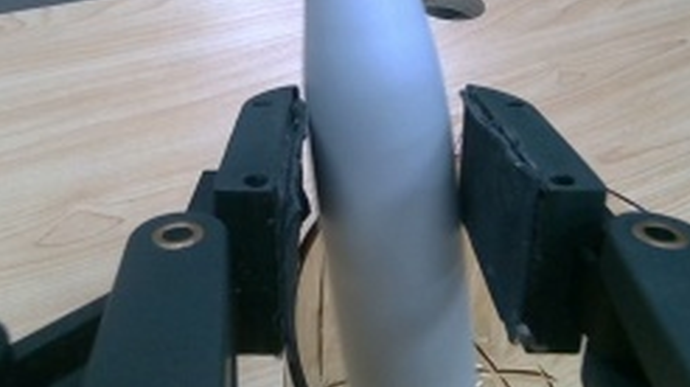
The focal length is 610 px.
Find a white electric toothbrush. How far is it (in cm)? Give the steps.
Location: (371, 63)
Edge pixels: (311, 111), (445, 97)
Apparent size = √((445 − 311)² + (111 − 97)²) = 135 px
Real size ≈ 2.1 cm
Distance = focal length × real size / apparent size = 610 × 2.1 / 135 = 9.5 cm
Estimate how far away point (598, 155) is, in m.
0.285
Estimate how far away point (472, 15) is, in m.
0.389
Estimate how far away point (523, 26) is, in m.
0.381
